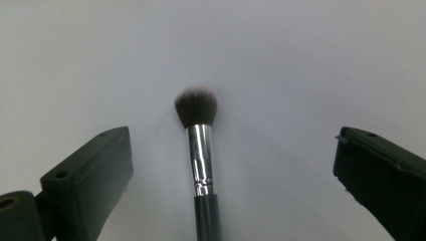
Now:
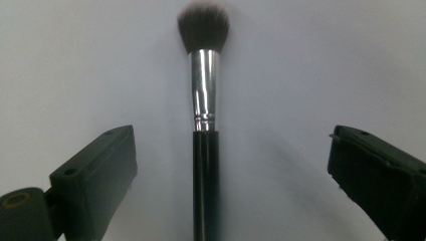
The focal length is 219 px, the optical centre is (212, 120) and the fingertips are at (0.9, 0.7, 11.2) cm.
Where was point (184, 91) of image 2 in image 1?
[183, 162]
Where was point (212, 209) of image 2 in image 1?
out of view
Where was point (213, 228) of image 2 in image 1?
out of view
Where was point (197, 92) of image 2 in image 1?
[195, 161]
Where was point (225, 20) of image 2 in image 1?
[213, 100]
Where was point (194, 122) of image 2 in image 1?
[194, 187]
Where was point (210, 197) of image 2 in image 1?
out of view
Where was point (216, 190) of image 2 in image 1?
out of view
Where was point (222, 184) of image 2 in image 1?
out of view
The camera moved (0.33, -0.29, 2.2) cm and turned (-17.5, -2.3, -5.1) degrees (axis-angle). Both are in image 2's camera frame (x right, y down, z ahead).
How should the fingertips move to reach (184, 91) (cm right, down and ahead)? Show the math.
In image 1: (183, 162)
Lens distortion: small
Without the rotation = (183, 162) rotated by (17.5, 2.3, 5.1) degrees = (192, 92)
Parallax in x = 192 - 184 = 8 px, too small to triangulate
Estimated depth ≈ 15.4 cm
Right of the camera = (x - centre x) · depth / focal length = (184 - 212) · 15.4 / 219 = -2.0 cm
Down from the camera = (y - centre y) · depth / focal length = (91 - 120) · 15.4 / 219 = -2.0 cm
From the fingertips = (right, down, depth) - fingertips = (-2.0, -2.0, 15.4) - (0.9, 0.7, 11.2) = (-2.9, -2.7, 4.2) cm
Would the fingertips close on that exact spot? no
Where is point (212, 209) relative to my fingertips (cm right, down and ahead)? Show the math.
In image 1: out of view, so can't triangulate
Estimated depth ≈ 12.9 cm
Right of the camera = (x - centre x) · depth / focal length = (212 - 212) · 12.9 / 219 = 0.0 cm
Down from the camera = (y - centre y) · depth / focal length = (209 - 120) · 12.9 / 219 = 5.2 cm
From the fingertips = (right, down, depth) - fingertips = (0.0, 5.2, 12.9) - (0.9, 0.7, 11.2) = (-0.9, 4.5, 1.7) cm
Would the fingertips close on that exact spot? no
